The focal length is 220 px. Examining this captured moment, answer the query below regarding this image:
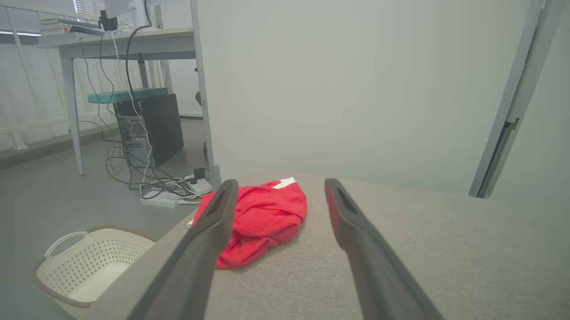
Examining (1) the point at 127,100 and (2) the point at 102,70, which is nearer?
(1) the point at 127,100

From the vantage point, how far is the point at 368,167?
0.78 metres

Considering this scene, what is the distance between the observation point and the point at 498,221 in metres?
0.36

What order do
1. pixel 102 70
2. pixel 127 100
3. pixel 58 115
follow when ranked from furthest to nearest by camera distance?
pixel 102 70 → pixel 58 115 → pixel 127 100

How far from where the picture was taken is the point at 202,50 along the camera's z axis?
785 millimetres

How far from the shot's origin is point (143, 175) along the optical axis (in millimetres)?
1375

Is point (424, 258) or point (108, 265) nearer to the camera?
point (424, 258)

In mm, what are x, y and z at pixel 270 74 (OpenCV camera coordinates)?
(-48, -327, 752)

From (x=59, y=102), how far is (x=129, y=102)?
1.11 metres

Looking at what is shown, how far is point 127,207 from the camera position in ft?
3.54

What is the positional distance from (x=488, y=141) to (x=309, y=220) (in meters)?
0.67

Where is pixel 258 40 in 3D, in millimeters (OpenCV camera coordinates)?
(-84, -428, 722)

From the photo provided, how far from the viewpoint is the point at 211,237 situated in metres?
0.07

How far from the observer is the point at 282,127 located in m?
0.81

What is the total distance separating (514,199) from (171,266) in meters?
1.00

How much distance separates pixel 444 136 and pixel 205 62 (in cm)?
85.0

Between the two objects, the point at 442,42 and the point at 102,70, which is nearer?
the point at 442,42

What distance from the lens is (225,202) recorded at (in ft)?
0.28

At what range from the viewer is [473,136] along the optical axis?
653 millimetres

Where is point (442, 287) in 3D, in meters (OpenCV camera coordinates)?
(0.180, 0.135, 0.243)

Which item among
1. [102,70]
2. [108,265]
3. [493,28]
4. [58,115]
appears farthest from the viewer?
[102,70]

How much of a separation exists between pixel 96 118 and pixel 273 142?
2.02 m

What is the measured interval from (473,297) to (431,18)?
0.68m
